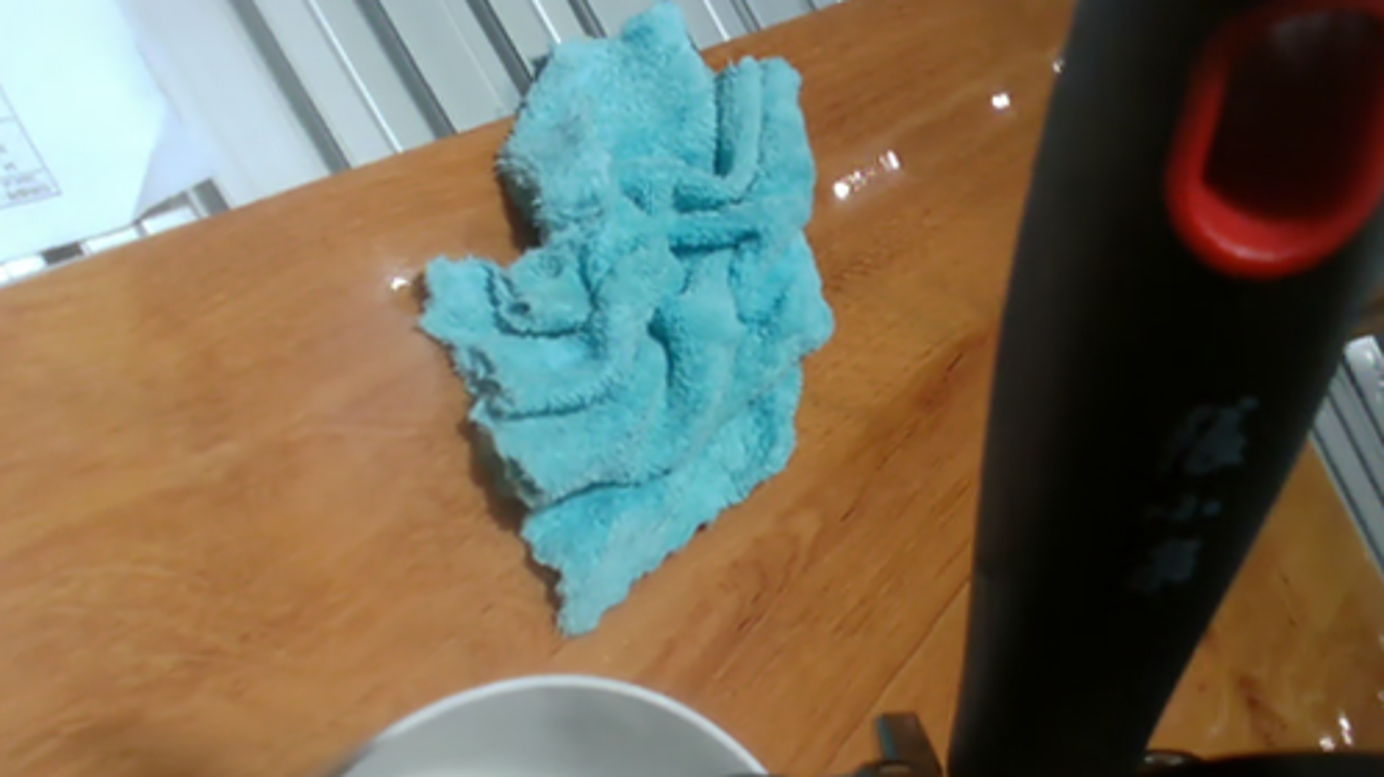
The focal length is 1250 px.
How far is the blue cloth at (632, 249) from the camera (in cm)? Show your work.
True size: about 17.1 cm
Edge pixels: (548, 64), (745, 495)
Apparent size = sqrt((745 - 548)^2 + (495 - 64)^2) = 474 px
Distance = focal length * true size / apparent size = 1250 * 17.1 / 474 = 45.1 cm
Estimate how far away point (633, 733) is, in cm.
32.8
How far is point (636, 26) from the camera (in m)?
0.484
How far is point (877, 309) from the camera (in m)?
0.558
